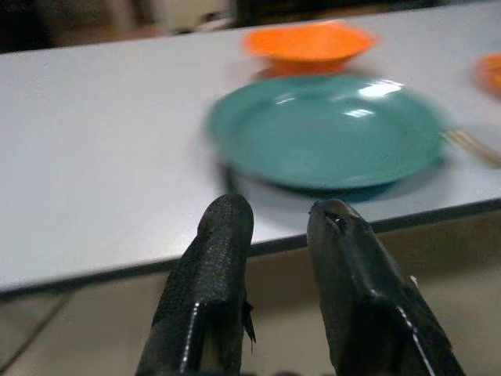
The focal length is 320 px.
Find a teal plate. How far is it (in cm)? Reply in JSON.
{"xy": [329, 133], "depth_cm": 34.0}
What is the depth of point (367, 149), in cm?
31.5
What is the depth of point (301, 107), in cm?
37.7
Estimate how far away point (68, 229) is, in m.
0.266
